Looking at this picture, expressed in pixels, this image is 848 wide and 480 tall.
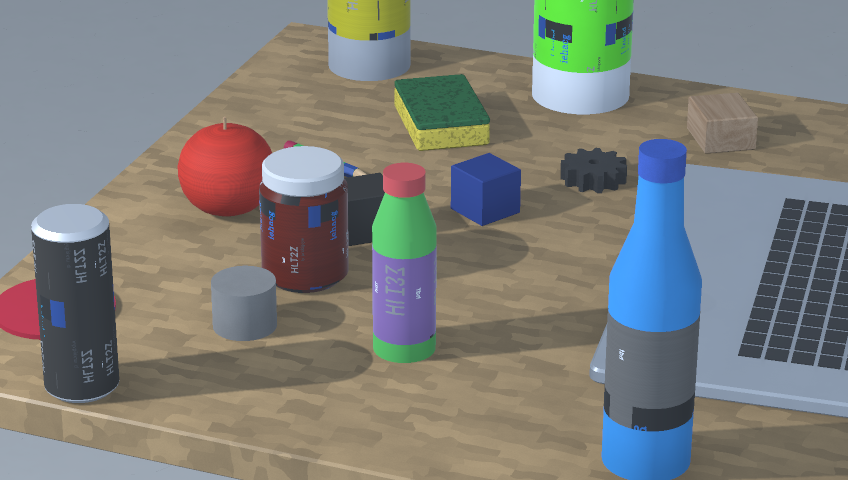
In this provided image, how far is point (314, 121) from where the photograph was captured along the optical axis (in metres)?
2.09

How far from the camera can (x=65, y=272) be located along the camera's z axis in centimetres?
160.9

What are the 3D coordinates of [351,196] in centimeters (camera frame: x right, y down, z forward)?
(-5.7, -3.4, 186.2)

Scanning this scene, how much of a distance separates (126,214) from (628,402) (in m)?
0.54

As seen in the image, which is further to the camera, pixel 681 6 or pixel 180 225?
pixel 681 6

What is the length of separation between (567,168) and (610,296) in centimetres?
44.0

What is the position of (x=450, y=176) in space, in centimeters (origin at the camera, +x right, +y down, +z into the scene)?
(2.2, -5.3, 198.8)

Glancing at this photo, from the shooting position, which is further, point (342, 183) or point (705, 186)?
point (705, 186)

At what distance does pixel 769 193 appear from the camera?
1934 millimetres

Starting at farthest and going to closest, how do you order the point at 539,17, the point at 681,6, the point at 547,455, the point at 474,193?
the point at 681,6 → the point at 539,17 → the point at 474,193 → the point at 547,455

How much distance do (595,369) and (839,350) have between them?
0.587ft

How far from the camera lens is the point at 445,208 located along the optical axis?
1.94 metres

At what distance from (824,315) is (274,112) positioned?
22.83 inches

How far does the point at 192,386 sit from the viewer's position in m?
1.68

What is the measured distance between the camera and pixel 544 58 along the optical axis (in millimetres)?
2096

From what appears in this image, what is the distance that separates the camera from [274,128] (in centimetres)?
207.3

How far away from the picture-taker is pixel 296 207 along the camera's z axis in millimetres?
1766
